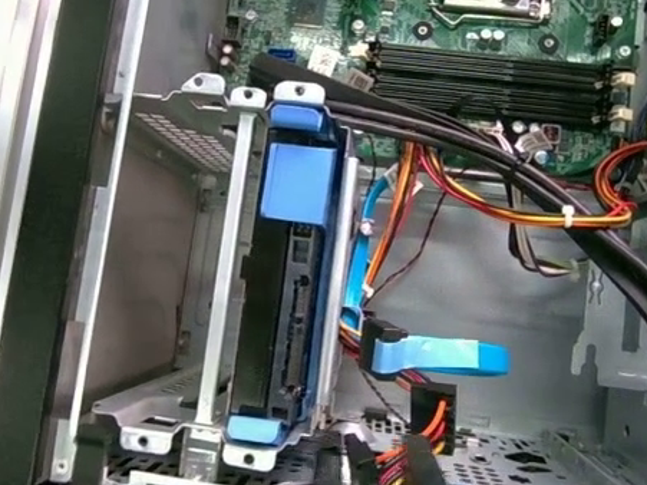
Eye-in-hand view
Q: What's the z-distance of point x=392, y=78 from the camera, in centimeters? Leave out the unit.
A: 33.3
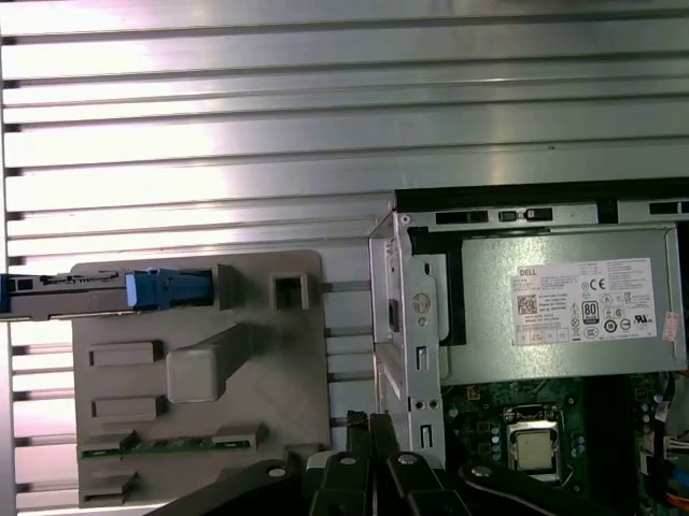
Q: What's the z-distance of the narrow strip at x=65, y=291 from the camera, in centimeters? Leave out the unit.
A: 22.0
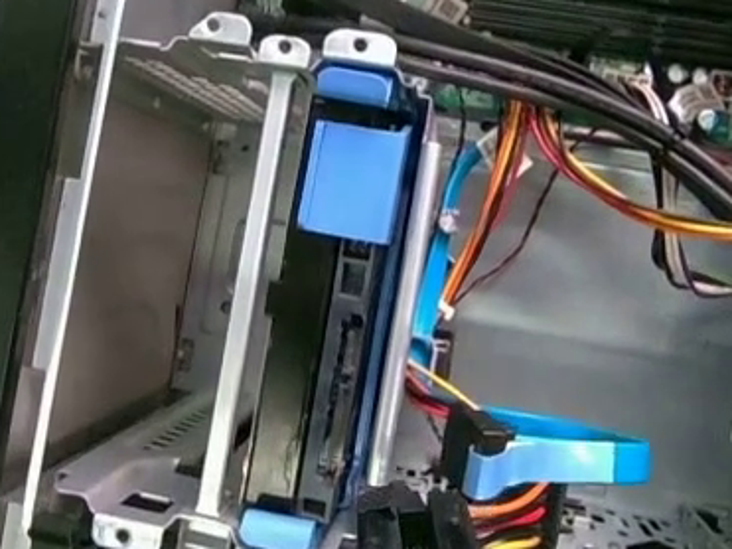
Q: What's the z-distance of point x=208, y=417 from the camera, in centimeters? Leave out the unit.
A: 28.4
